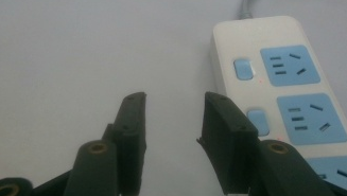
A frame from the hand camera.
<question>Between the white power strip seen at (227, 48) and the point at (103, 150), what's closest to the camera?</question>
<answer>the point at (103, 150)</answer>
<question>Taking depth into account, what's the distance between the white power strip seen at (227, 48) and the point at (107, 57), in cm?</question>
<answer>approx. 11.0 cm</answer>
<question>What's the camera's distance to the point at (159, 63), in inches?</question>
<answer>approx. 8.4 in</answer>
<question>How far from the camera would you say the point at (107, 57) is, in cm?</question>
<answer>approx. 21.7 cm</answer>
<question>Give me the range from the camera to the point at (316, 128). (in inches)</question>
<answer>approx. 6.0 in</answer>
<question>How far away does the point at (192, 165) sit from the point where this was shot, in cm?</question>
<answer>approx. 17.0 cm</answer>
